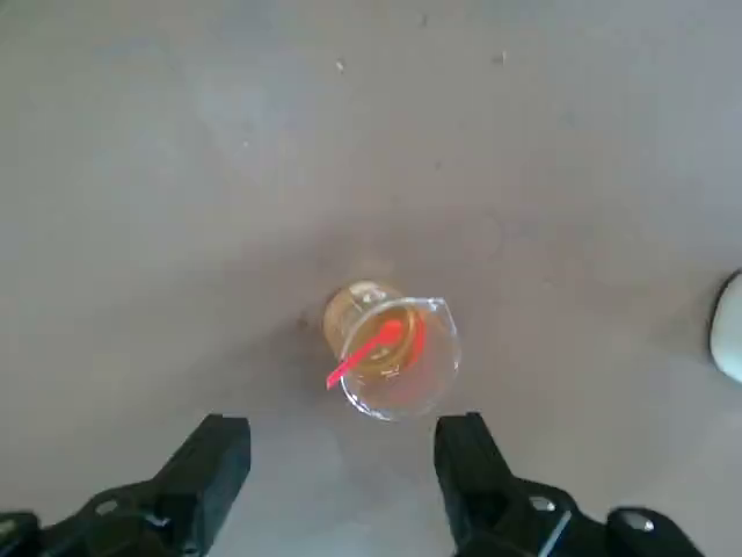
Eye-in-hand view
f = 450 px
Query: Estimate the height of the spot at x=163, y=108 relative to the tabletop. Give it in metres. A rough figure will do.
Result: 0.00
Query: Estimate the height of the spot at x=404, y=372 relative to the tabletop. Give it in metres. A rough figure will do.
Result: 0.04
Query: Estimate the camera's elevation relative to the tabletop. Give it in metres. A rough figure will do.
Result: 0.34
